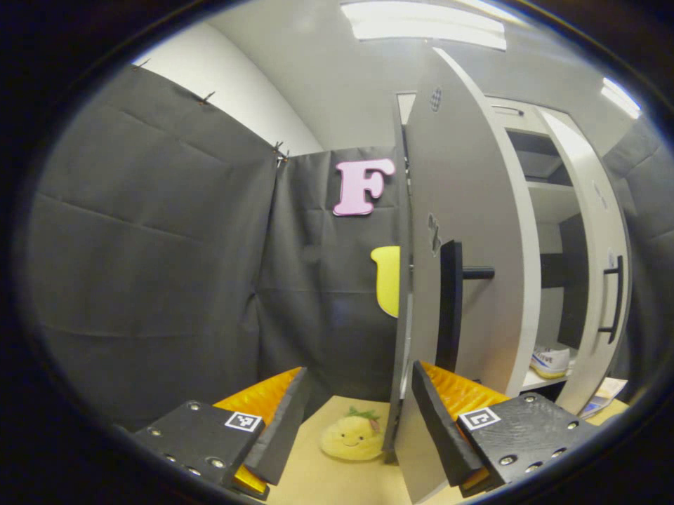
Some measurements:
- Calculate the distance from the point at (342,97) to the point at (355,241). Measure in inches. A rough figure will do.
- About 84 inches
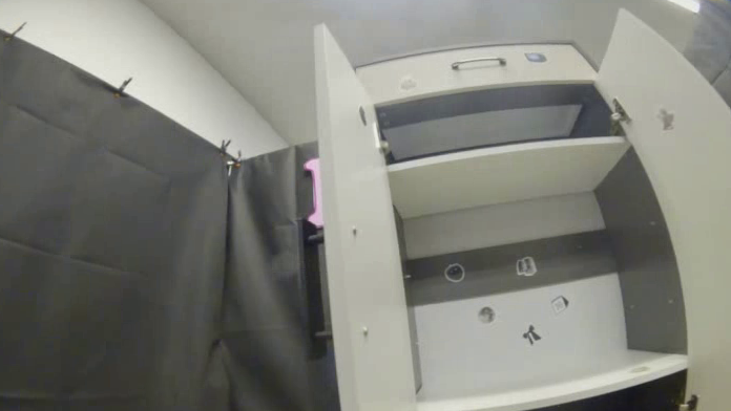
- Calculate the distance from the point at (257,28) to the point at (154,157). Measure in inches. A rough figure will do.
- About 64 inches
